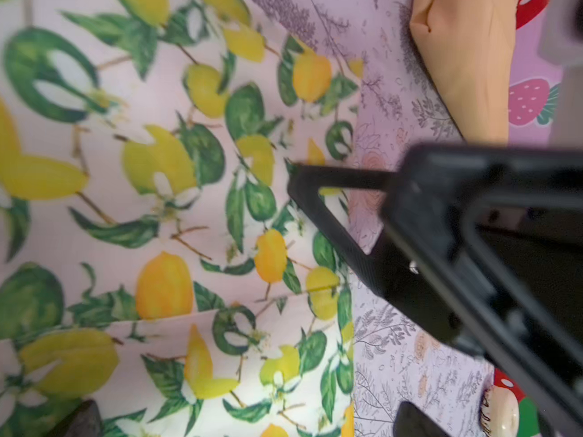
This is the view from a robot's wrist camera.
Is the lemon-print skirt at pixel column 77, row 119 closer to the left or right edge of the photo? left
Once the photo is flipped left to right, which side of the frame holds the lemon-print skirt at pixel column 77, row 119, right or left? right
